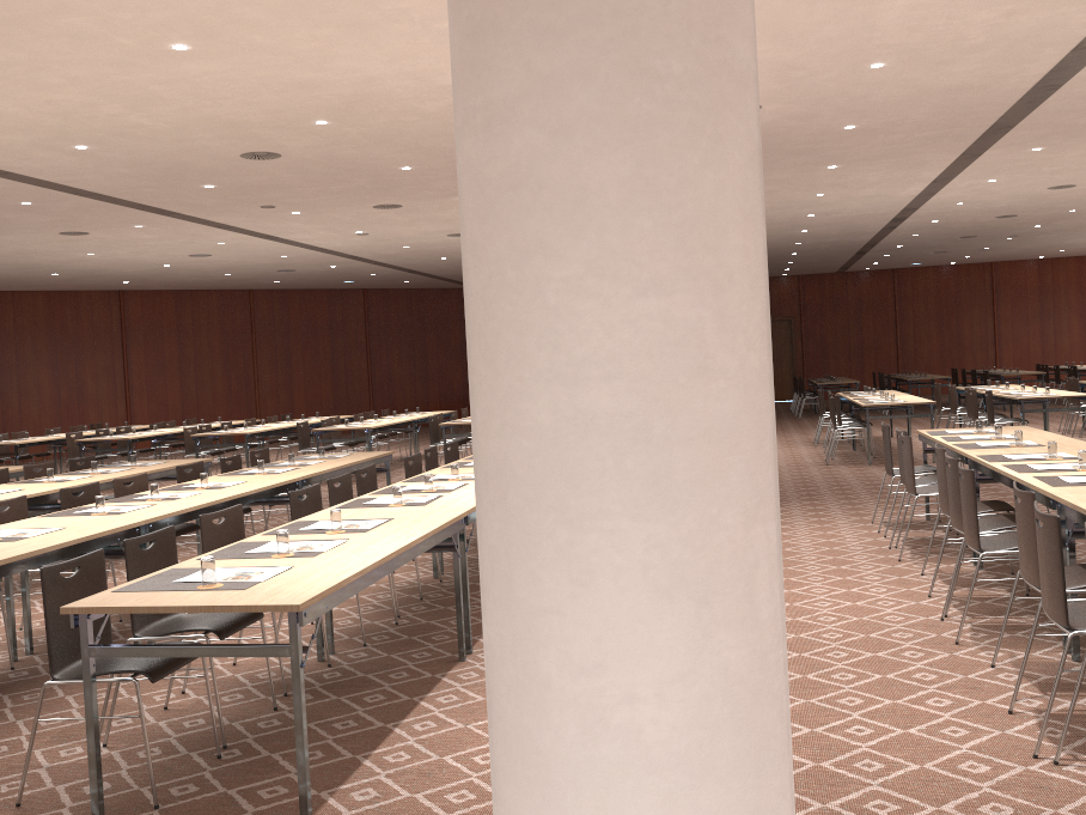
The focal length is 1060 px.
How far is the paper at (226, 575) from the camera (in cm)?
439.8
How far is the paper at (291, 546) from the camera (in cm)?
502.8
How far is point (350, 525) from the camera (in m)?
5.669
